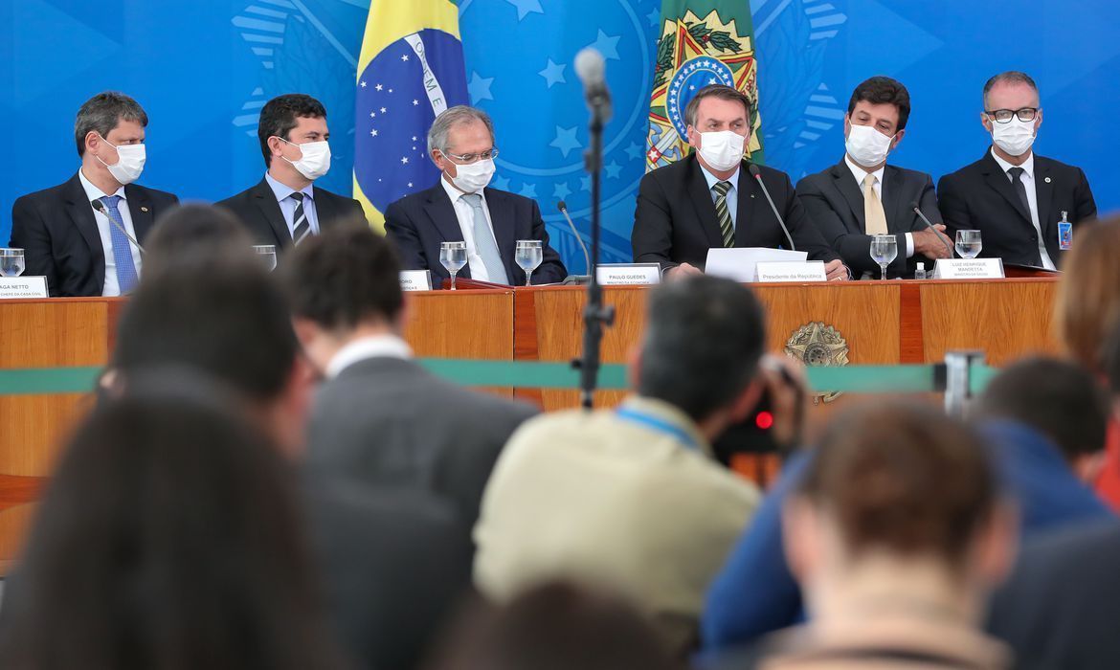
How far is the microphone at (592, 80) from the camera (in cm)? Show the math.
Edges: (586, 47), (602, 124)
Real span across the line of sight ≈ 16.2 cm
Span in pixels = √((602 − 586)² + (124 − 47)²) = 79 px
Focal length ≈ 2720 px
Distance = focal length × real span ÷ span in pixels = 2720 × 16.2 ÷ 79 = 557.8 cm
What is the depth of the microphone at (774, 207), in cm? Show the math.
Edges: (751, 163), (794, 250)
Real span across the line of sight ≈ 36.9 cm
Span in pixels = √((794 − 751)² + (250 − 163)²) = 97 px
Distance = focal length × real span ÷ span in pixels = 2720 × 36.9 ÷ 97 = 1034.7 cm
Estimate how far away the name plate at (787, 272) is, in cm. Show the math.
Edges: (756, 272), (825, 271)
Real span across the line of sight ≈ 22.4 cm
Span in pixels = √((825 − 756)² + (272 − 271)²) = 69 px
Distance = focal length × real span ÷ span in pixels = 2720 × 22.4 ÷ 69 = 883.0 cm
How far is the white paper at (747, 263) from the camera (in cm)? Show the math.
Edges: (705, 261), (806, 260)
Real span across the line of sight ≈ 33.5 cm
Span in pixels = √((806 − 705)² + (261 − 260)²) = 101 px
Distance = focal length × real span ÷ span in pixels = 2720 × 33.5 ÷ 101 = 902.2 cm
